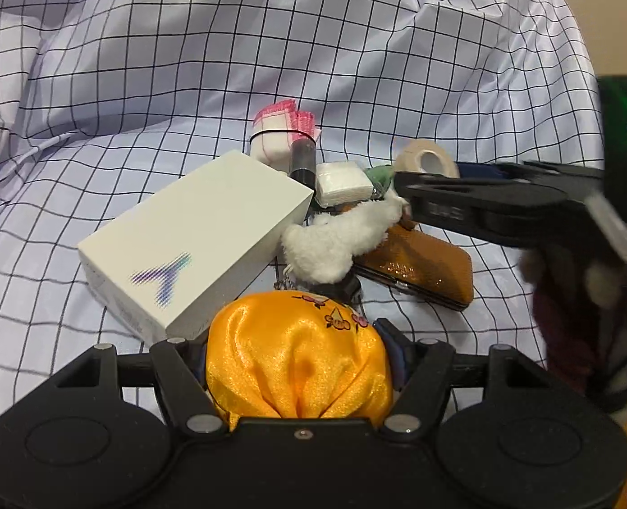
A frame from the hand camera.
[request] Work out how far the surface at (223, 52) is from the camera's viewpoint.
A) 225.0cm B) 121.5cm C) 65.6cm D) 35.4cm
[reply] D
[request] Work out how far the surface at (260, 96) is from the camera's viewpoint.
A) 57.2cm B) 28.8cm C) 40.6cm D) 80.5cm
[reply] C
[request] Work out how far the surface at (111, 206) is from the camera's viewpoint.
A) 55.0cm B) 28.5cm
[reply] B
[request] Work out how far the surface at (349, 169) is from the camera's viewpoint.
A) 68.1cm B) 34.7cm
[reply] B
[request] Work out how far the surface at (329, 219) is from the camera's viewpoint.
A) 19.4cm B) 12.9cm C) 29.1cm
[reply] C
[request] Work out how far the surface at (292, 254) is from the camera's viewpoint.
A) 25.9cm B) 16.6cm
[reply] A
